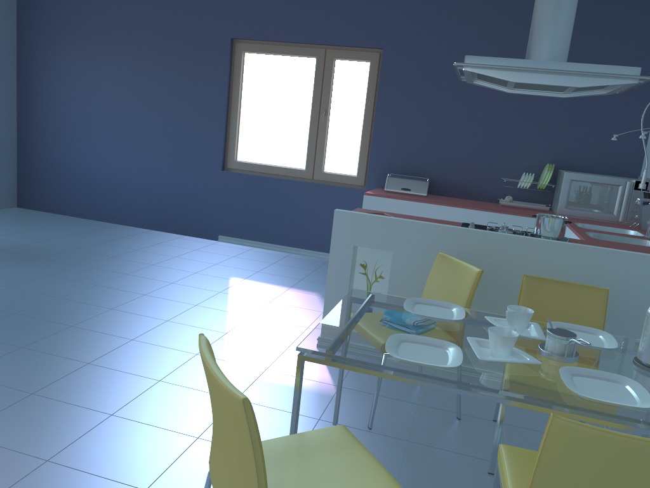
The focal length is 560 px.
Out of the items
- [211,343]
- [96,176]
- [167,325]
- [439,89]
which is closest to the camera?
[211,343]

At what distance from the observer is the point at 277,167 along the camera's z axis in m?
5.48

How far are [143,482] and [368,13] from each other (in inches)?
169

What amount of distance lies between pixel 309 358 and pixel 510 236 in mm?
1560

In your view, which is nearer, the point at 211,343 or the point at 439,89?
the point at 211,343

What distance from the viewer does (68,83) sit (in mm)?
5910

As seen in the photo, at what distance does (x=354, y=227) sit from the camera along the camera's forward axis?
9.99 feet

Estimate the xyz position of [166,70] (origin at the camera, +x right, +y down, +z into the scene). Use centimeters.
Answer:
(-157, -172, 558)

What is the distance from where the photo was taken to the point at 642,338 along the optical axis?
1.79 metres

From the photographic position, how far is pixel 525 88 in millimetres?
3150

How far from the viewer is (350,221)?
9.99 ft

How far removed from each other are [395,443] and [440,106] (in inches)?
134

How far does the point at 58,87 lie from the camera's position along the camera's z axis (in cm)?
595

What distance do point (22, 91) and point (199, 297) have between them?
12.5 ft

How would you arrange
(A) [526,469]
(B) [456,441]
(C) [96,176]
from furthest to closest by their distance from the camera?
(C) [96,176] > (B) [456,441] > (A) [526,469]

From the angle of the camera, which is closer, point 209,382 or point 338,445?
point 209,382

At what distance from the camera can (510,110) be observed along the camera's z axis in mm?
4778

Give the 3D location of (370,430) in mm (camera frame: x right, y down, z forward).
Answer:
(192, 787, 2378)

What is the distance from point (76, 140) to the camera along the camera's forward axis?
236 inches

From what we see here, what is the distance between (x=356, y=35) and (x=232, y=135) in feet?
5.02

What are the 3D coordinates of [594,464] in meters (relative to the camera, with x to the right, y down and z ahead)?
(0.55, 0.45, 1.14)

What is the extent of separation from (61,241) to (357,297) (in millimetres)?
3770

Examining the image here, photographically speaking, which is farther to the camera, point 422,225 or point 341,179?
point 341,179
